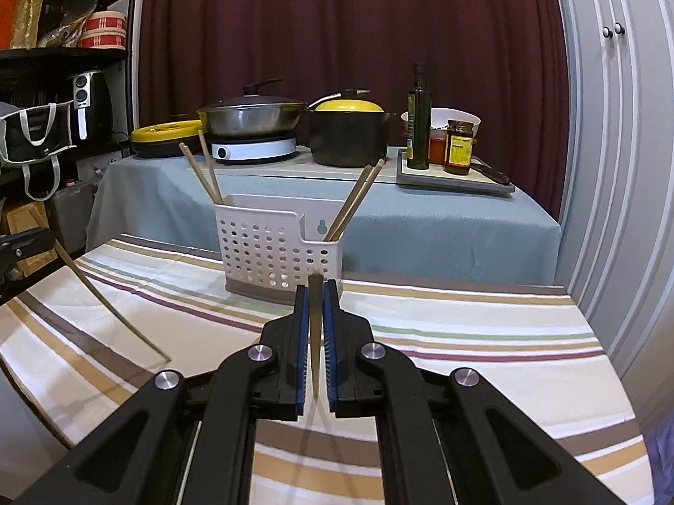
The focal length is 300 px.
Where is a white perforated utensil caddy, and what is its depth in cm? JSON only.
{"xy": [271, 243], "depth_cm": 40.8}
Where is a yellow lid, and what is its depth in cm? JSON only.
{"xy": [337, 104], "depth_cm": 72.4}
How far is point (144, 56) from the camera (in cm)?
106.3
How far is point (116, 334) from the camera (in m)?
0.336
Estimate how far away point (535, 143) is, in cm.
74.8
